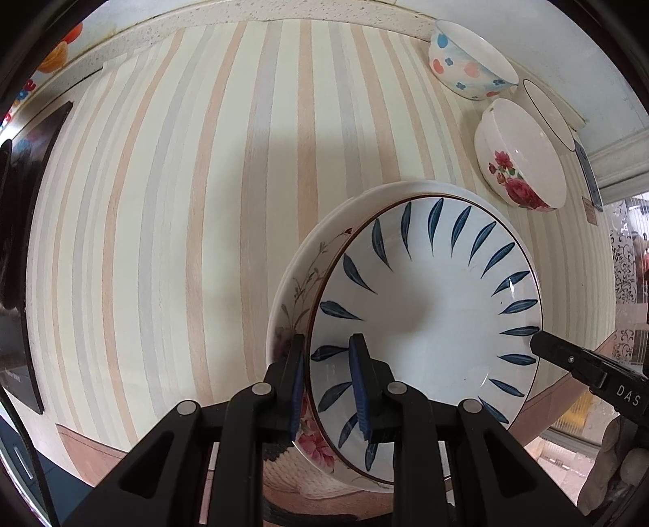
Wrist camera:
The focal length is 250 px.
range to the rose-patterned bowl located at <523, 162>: 0.141 m
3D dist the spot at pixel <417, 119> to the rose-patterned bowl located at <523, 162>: 0.105 m
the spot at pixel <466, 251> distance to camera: 0.151 m
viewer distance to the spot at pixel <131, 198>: 0.143 m
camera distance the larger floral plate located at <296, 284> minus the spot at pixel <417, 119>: -0.082 m
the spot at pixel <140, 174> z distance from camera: 0.146 m
